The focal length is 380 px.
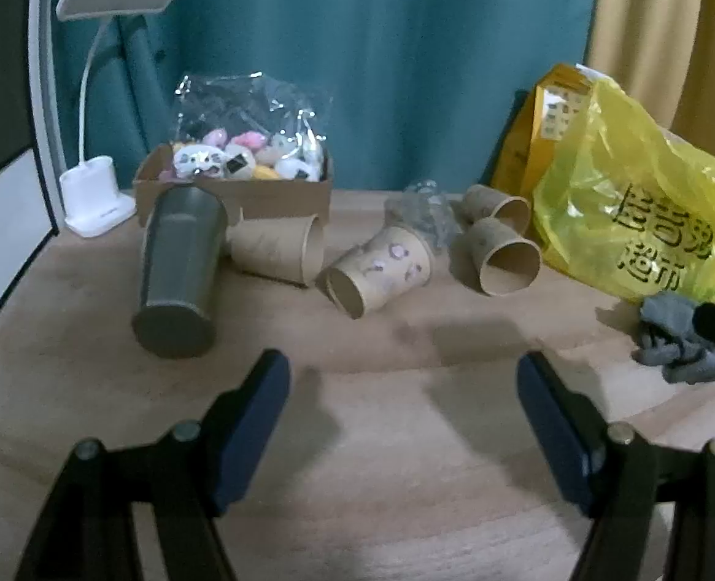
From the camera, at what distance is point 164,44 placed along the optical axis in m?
0.380

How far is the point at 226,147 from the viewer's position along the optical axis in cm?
41.4

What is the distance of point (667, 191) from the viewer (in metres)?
0.334

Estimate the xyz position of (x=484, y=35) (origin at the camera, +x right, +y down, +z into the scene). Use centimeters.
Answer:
(16.9, -35.4, 41.6)

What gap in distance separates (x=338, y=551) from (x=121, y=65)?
56.3 centimetres

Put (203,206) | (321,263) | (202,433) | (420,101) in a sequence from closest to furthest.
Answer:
(202,433) < (203,206) < (321,263) < (420,101)

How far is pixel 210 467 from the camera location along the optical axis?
72 millimetres

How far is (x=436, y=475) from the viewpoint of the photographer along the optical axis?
0.238m

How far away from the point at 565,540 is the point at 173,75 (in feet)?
2.127

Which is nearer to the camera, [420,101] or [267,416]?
[267,416]

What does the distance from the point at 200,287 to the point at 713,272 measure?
1.896 ft

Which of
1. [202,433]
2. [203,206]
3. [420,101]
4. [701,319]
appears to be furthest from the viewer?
[420,101]

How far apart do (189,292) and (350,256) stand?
0.148 m

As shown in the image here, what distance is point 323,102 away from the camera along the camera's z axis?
48.8 centimetres

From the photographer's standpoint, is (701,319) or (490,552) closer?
(701,319)

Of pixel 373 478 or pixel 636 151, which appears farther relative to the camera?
pixel 636 151

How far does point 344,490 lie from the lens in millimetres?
226

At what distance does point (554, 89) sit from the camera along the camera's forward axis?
42.4 centimetres

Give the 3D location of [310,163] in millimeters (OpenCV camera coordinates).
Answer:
(-64, -166, 476)

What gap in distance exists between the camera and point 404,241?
35.2 centimetres

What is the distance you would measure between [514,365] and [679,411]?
0.650 feet

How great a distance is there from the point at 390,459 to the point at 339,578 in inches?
3.73

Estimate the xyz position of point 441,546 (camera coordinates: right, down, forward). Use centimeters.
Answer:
(4.8, 16.4, 19.6)
